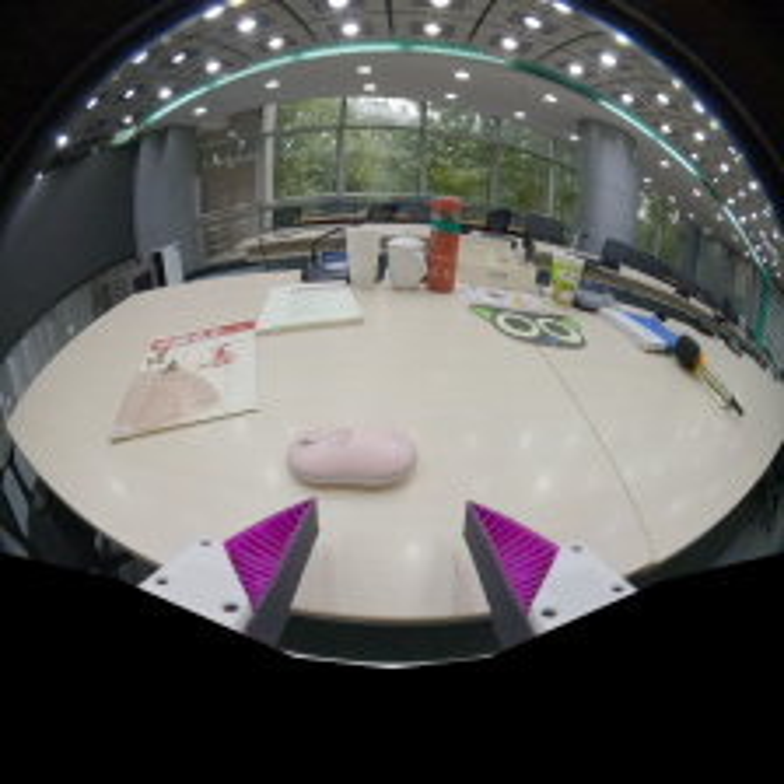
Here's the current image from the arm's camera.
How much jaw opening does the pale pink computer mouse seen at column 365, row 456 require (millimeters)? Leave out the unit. 45
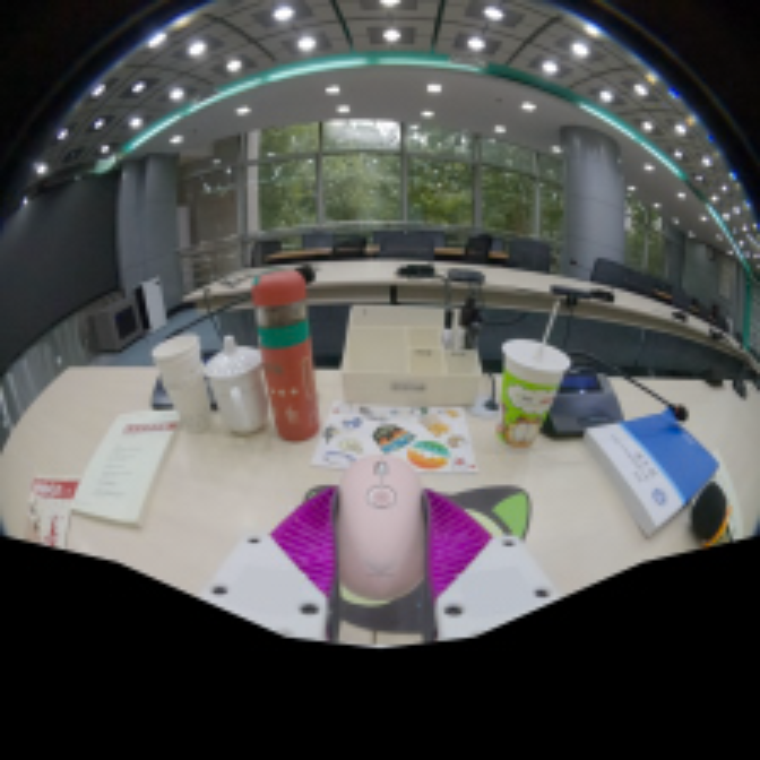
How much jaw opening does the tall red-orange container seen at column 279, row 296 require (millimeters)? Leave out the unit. 58
